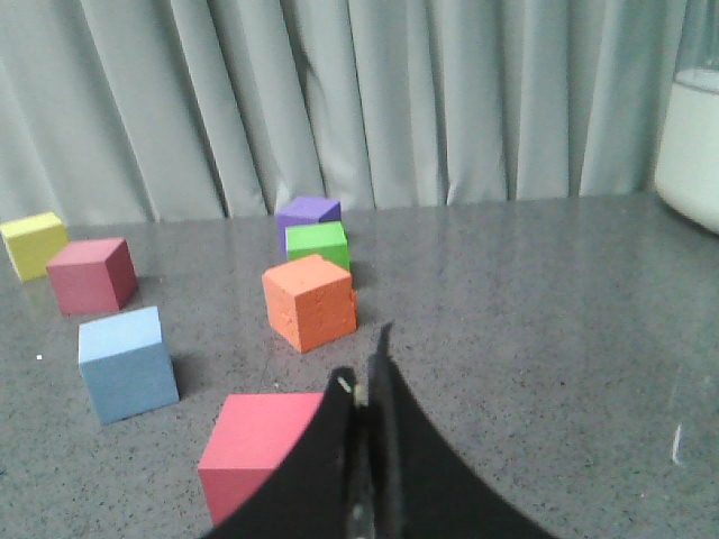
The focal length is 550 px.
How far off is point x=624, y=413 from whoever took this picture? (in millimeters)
394 mm from the camera.
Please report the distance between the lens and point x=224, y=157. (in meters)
It's roughly 0.776 m from the lens.
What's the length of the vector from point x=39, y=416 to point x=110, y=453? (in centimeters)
Looks like 8.7 cm.
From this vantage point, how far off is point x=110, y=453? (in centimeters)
That's 39.9 cm.
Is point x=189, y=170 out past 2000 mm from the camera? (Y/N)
N
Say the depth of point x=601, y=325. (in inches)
19.4 in from the camera.
